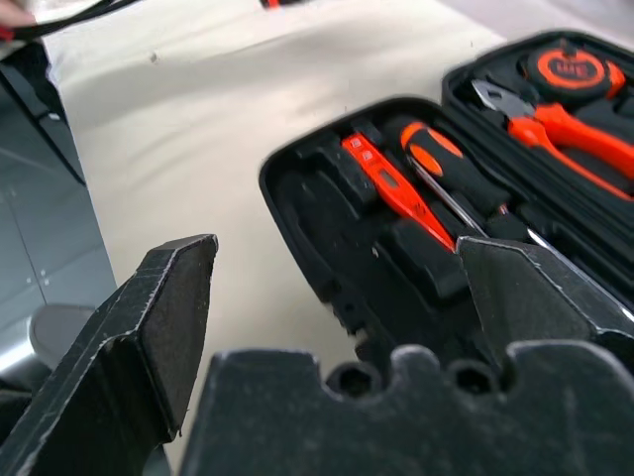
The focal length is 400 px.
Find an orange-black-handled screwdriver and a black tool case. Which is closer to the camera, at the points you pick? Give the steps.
Orange-black-handled screwdriver: pixel (392, 185), depth: about 23.8 cm
Black tool case: pixel (394, 288), depth: about 21.3 cm
Comparison: 21.3 < 23.8
Closer: black tool case
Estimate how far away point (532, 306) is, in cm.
7.0
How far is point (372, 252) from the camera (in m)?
0.230
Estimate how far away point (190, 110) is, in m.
0.332
